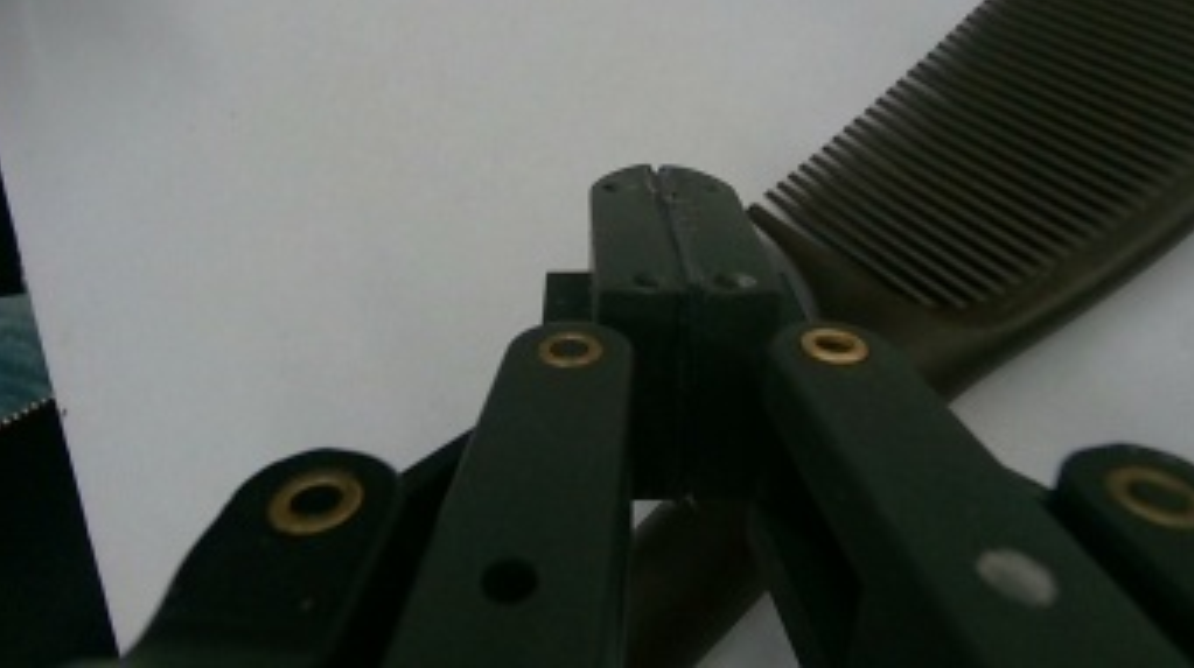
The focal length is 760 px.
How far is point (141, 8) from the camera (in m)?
0.23
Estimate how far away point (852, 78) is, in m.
0.15
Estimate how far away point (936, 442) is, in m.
0.06
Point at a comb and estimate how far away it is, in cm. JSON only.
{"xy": [1111, 96], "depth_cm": 12.4}
